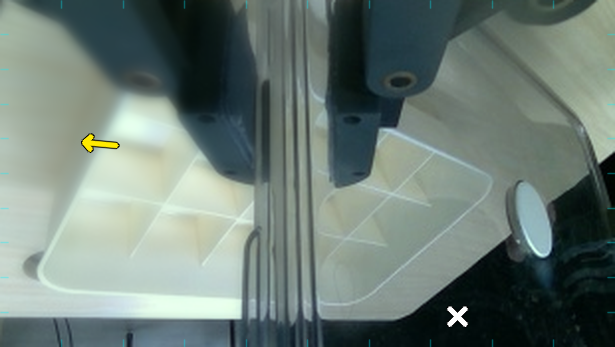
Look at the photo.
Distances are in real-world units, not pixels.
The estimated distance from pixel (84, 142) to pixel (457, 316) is 22.4 cm.
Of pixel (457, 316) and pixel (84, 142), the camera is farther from pixel (84, 142).
